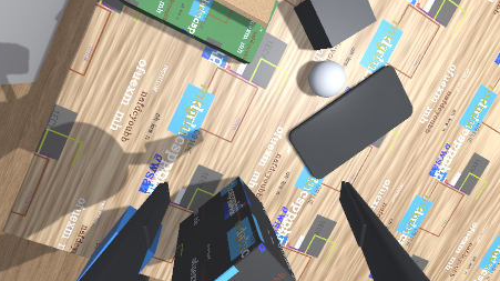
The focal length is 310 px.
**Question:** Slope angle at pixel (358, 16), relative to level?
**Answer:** 0°

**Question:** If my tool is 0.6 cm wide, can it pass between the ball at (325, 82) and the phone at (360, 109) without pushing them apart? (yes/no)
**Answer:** yes

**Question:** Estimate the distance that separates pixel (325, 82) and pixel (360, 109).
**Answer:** 7.1 cm

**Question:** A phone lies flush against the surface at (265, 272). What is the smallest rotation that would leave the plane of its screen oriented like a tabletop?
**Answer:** 0°

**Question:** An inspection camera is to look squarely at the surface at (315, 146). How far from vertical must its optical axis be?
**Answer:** 0°

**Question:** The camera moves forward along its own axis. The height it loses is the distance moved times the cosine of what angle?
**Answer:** 15°

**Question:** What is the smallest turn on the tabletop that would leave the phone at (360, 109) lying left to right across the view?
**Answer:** 34°

